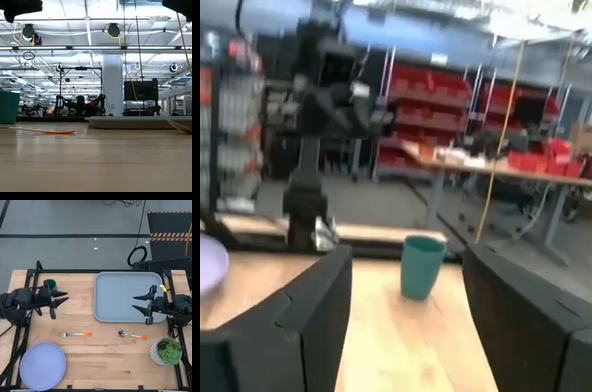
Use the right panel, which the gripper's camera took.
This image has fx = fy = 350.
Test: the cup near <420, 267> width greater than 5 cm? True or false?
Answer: True.
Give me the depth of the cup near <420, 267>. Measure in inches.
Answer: 24 in.
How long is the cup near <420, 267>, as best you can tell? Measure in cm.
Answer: 12 cm.
